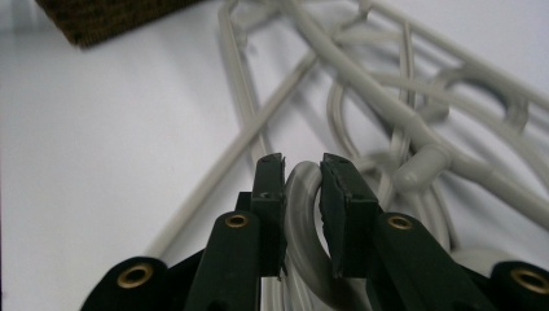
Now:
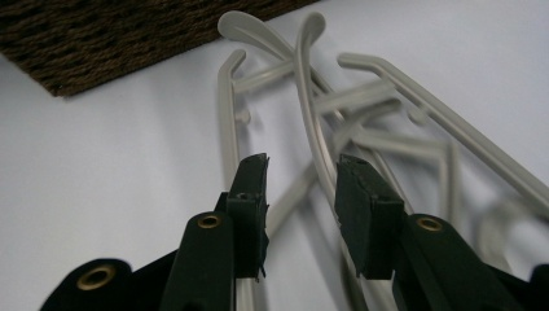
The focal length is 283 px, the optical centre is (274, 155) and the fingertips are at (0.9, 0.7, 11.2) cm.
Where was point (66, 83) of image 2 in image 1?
[86, 32]
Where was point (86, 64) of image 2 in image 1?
[103, 14]
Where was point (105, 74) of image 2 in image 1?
[119, 24]
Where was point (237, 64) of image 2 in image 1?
[233, 3]
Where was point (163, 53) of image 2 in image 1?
[168, 7]
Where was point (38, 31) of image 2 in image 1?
out of view
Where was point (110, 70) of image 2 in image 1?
[123, 21]
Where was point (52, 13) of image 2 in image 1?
out of view
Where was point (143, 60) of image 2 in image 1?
[151, 13]
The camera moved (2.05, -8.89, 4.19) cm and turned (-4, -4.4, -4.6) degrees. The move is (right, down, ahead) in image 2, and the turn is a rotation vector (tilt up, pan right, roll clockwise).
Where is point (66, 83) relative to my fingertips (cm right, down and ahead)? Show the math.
Match in image 1: (86, 32)
Lens distortion: small
Corrected for the turn = (86, 32) rotated by (4, 4.4, 4.6) degrees = (121, 0)
Shift in y = 0 - 83 = -83 px
Pixels from centre = 0 - 155 = -155 px
Depth = (focal length × move down - pixels from centre × move ahead) / shift = (283 × (-8.89) - (-155) × 4.19) / (-83) = (-2515.87 - (-649.45)) / (-83) = -1866.42 / (-83) = 22.5 cm
Right of the camera ≈ -16.7 cm
Down from the camera ≈ -5.8 cm
From the fingertips = (right, down, depth) - fingertips = (-16.7, -5.8, 22.5) - (0.9, 0.7, 11.2) = (-17.6, -6.5, 11.3) cm
Between the fingers? no
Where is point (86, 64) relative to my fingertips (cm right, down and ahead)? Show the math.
Match in image 1: (103, 14)
Lens distortion: small
Corrected for the turn = (103, 14) rotated by (4, 4.4, 4.6) degrees = (138, -18)
Shift in y = -18 - 64 = -82 px
Pixels from centre = -18 - 155 = -173 px
Depth = (focal length × move down - pixels from centre × move ahead) / shift = (283 × (-8.89) - (-173) × 4.19) / (-82) = (-2515.87 - (-724.87)) / (-82) = -1791 / (-82) = 21.8 cm
Right of the camera ≈ -14.7 cm
Down from the camera ≈ -7.1 cm
From the fingertips = (right, down, depth) - fingertips = (-14.7, -7.1, 21.8) - (0.9, 0.7, 11.2) = (-15.6, -7.8, 10.6) cm
Between the fingers? no
